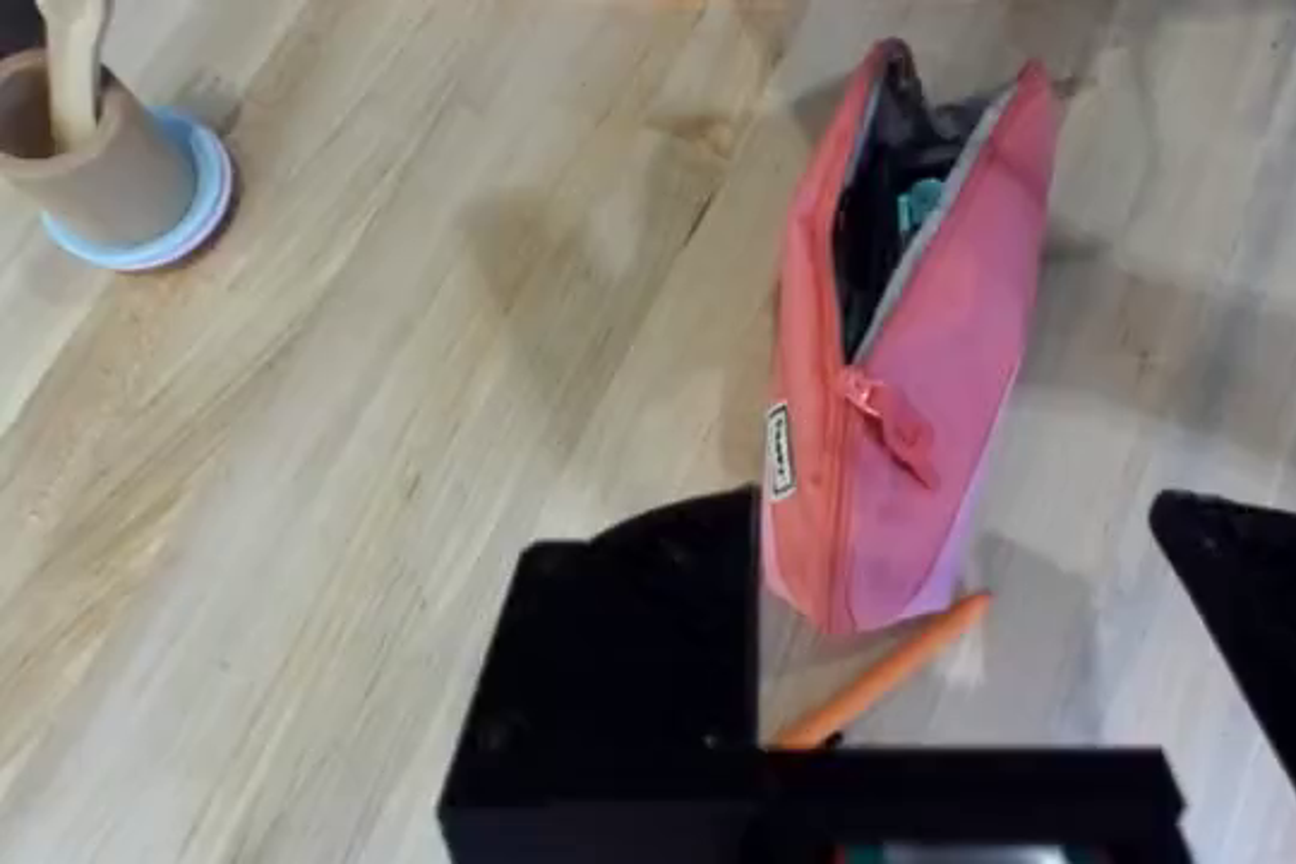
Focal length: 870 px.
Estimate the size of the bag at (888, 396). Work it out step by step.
Real size ≈ 22.1 cm
Edges: (851, 631), (934, 109)
Apparent size = √((934 − 851)² + (631 − 109)²) = 529 px
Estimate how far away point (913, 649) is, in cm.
35.4
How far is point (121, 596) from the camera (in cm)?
36.4
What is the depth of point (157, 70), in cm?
42.5
